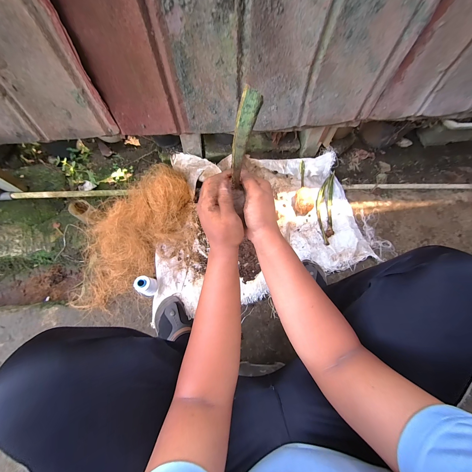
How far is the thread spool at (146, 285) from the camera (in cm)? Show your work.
Edges: (133, 286), (157, 286)
Real size ≈ 8.3 cm
Size in pixels = 157 - 133 = 24 px
Focal length ≈ 210 px
Depth = focal length * real size / size in pixels = 210 * 8.3 / 24 = 72.6 cm
